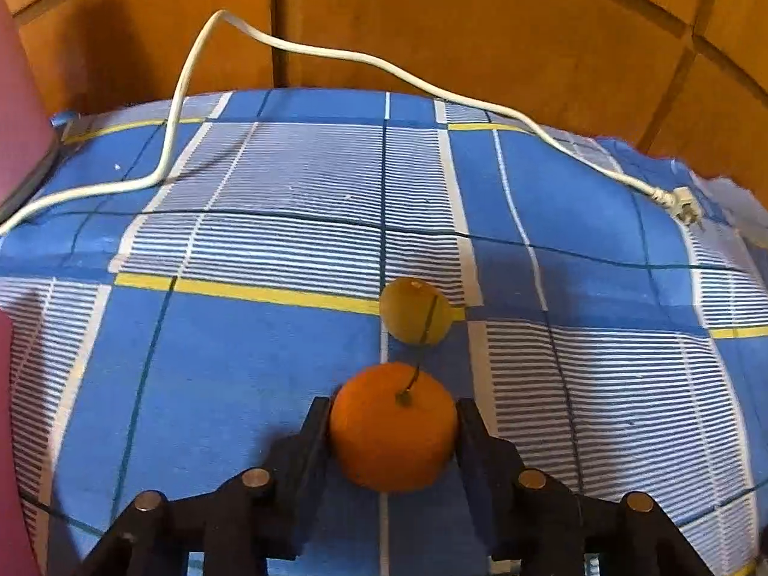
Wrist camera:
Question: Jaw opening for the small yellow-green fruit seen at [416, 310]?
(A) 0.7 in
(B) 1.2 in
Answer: (B)

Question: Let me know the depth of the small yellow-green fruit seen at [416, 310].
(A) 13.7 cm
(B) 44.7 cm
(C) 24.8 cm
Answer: (A)

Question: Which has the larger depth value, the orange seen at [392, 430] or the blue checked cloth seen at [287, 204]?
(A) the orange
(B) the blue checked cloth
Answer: (B)

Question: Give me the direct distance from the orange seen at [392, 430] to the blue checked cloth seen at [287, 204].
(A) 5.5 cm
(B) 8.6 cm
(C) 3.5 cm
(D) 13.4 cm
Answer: (D)

